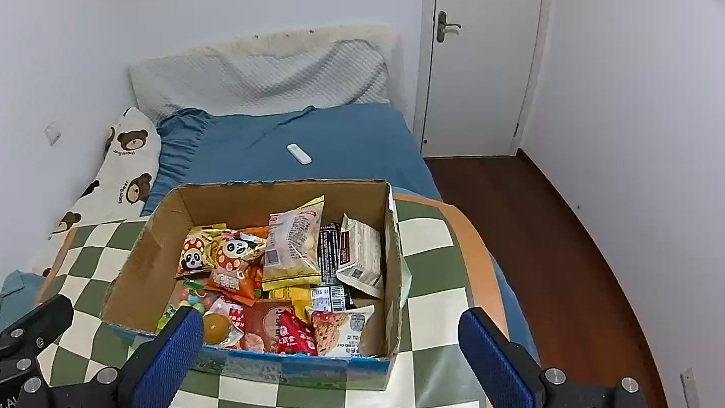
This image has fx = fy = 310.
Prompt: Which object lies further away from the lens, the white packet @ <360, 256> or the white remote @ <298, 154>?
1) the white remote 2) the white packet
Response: 1

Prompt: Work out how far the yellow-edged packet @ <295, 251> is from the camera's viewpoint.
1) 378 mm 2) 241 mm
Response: 1

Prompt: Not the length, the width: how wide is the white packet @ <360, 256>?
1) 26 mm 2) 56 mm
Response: 2

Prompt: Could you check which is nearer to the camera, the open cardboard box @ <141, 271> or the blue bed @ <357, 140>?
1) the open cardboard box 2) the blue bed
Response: 1

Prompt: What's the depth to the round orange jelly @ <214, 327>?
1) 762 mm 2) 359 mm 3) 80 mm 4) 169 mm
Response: 2

